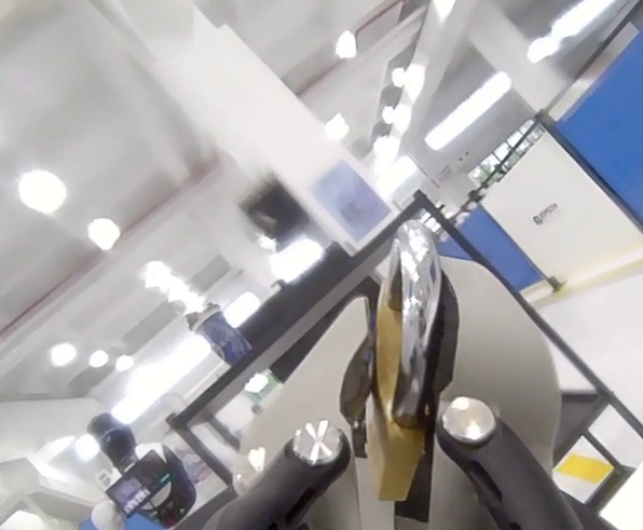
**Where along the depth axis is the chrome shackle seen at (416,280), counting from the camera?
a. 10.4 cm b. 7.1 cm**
a.

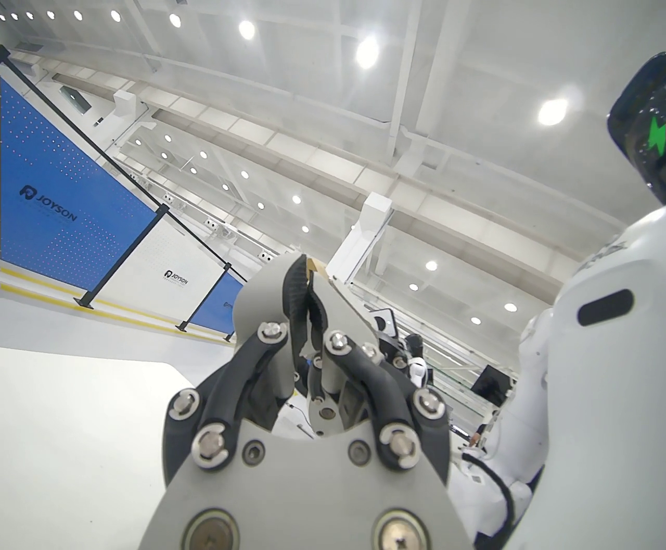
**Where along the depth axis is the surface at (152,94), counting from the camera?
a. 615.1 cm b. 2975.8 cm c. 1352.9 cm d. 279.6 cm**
a.

